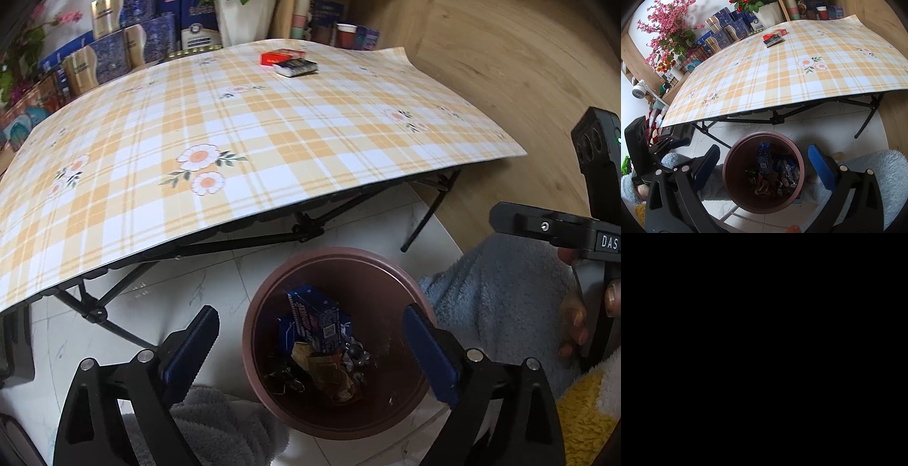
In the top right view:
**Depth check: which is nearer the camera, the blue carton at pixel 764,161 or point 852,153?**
The blue carton at pixel 764,161 is closest.

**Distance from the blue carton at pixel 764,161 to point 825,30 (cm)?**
It's about 53.9 centimeters.

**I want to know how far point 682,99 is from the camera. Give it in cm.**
Looks like 42.8 centimeters.

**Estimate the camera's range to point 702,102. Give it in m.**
About 0.299 meters from the camera.

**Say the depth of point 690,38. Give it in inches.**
Looks like 30.3 inches.

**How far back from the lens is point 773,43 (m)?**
The depth is 0.323 meters.

